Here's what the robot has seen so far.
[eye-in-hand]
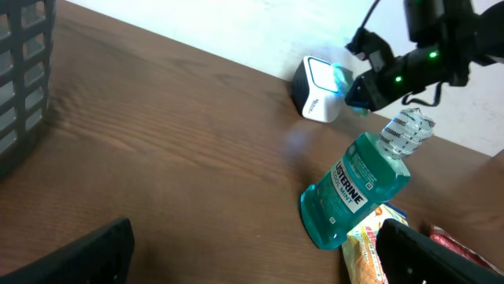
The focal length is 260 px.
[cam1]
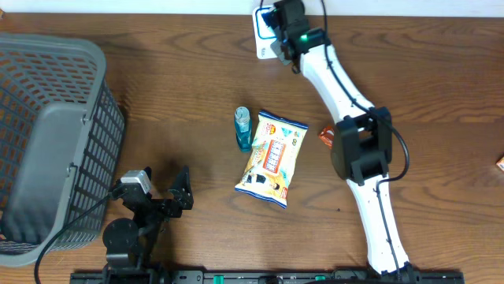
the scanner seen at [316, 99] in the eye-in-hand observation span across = 5.1 inches
